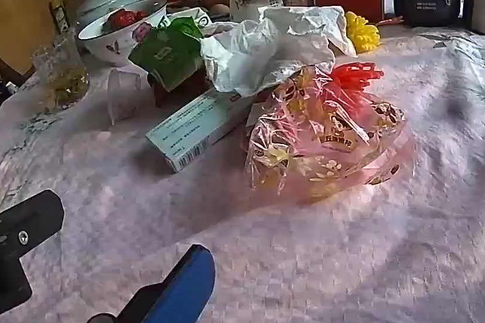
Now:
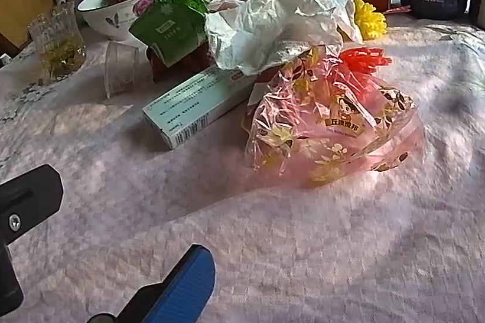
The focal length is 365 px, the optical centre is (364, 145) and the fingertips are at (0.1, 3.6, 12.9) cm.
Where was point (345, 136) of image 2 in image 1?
[340, 152]
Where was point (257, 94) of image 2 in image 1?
[254, 114]
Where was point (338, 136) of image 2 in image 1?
[332, 153]
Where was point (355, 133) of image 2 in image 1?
[349, 149]
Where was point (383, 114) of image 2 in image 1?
[375, 128]
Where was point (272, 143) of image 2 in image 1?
[268, 163]
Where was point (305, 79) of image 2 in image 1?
[298, 99]
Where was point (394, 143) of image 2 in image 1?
[389, 154]
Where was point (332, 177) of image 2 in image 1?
[328, 192]
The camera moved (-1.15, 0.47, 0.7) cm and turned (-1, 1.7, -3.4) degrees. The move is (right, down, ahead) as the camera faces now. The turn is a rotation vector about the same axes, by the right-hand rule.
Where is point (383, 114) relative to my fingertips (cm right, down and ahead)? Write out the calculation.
Same point in image 1: (375, 128)
Lens distortion: small
Without the rotation = (375, 128) rotated by (1, -1.7, 3.4) degrees = (365, 122)
Disparity in x = 365 - 383 = -18 px
Pixels from centre = 365 - 364 = 1 px
Depth = (focal length * move right - pixels from centre * move ahead) / disparity = (365 * (-1.15) - 1 * 0.7) / (-18) = (-419.75 - 0.7) / (-18) = -420.45 / (-18) = 23.4 cm
Right of the camera = (x - centre x) * depth / focal length = (383 - 364) * 23.4 / 365 = 1.2 cm
Down from the camera = (y - centre y) * depth / focal length = (114 - 145) * 23.4 / 365 = -2.0 cm
From the fingertips = (right, down, depth) - fingertips = (1.2, -2.0, 23.4) - (0.1, 3.6, 12.9) = (1.1, -5.6, 10.5) cm
Would closing now pinch that exact spot? no
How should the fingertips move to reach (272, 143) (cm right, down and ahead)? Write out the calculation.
Same point in image 1: (268, 163)
Lens distortion: small
Without the rotation = (268, 163) rotated by (1, -1.7, 3.4) degrees = (256, 151)
Disparity in x = 256 - 272 = -16 px
Pixels from centre = 256 - 364 = -108 px
Depth = (focal length * move right - pixels from centre * move ahead) / disparity = (365 * (-1.15) - (-108) * 0.7) / (-16) = (-419.75 - (-75.6)) / (-16) = -344.15 / (-16) = 21.5 cm
Right of the camera ~ -5.6 cm
Down from the camera ~ -0.1 cm
From the fingertips = (right, down, depth) - fingertips = (-5.6, -0.1, 21.5) - (0.1, 3.6, 12.9) = (-5.7, -3.7, 8.6) cm
Would closing now pinch that exact spot? no
